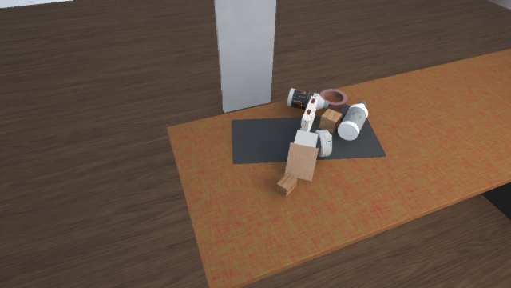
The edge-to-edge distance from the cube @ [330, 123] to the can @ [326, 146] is 6.8 centimeters.
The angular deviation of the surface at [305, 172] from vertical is 30°.
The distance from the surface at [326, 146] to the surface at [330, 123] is 14.5 centimeters.
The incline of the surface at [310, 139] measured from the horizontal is 0°.
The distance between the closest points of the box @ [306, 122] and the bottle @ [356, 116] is 9.0 centimeters.
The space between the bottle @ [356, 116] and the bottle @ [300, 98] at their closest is 7.2 centimeters.
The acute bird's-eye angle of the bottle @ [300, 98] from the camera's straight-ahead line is 72°.
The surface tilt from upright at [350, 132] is 0°.
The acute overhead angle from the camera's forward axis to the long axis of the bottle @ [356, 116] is 29°.
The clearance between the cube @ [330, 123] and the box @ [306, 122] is 2.7 centimeters.
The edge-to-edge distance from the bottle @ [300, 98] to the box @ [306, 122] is 2.3 centimeters.
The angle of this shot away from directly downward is 45°.
